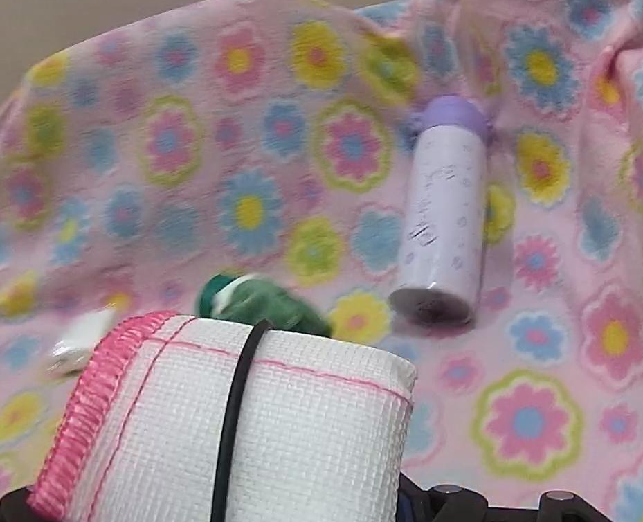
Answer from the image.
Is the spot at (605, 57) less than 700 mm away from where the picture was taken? yes
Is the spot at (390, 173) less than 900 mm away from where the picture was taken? yes
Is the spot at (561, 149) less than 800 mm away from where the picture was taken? yes
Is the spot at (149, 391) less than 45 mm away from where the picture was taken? no
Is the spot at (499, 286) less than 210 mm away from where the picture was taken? no
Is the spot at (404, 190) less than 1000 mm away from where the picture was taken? yes
